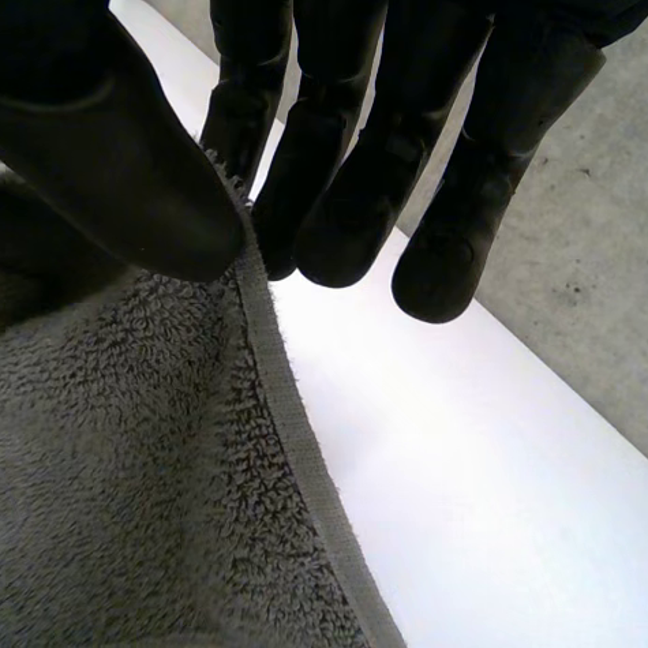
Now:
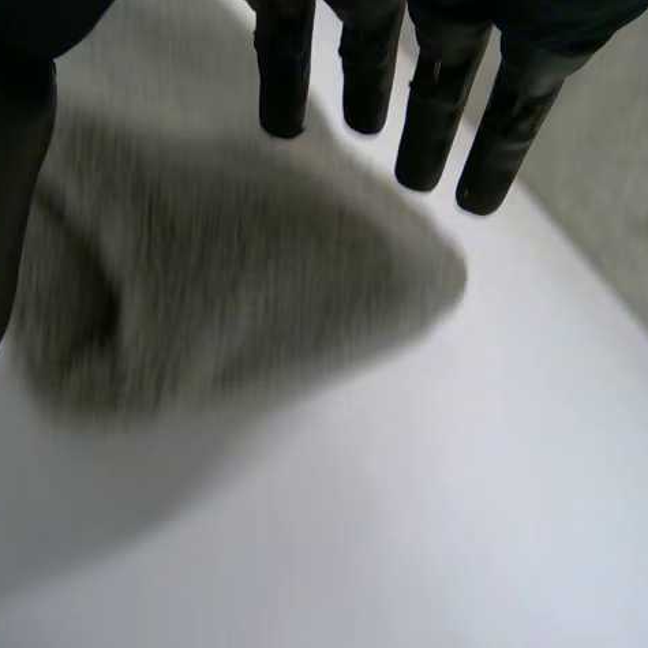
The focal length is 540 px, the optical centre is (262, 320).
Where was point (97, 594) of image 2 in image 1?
out of view
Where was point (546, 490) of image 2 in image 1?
[487, 627]
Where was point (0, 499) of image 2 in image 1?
out of view
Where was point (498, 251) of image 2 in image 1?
[416, 350]
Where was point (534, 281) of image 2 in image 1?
[458, 375]
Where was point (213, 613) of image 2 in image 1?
out of view
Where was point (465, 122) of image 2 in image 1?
hidden
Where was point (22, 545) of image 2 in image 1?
out of view
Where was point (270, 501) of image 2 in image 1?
out of view
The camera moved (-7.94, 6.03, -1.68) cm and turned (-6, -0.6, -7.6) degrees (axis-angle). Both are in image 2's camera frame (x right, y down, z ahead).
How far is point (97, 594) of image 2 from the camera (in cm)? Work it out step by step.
In image 1: out of view, so can't triangulate
Estimated depth ≈ 25.0 cm
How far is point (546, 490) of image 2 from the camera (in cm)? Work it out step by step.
In image 1: (487, 627)
Lens distortion: small
With the camera's turn undone = (487, 627) rotated by (6, 0.6, 7.6) degrees = (444, 583)
Shift in x = 444 − 546 = -102 px
Pixels from centre = 444 − 262 = 182 px
Depth = (focal length × move right − pixels from centre × move ahead) / shift = (540 × (-7.94) − 182 × (-1.68)) / (-102) = (-4287.6 − (-305.76)) / (-102) = -3981.84 / (-102) = 39.0 cm
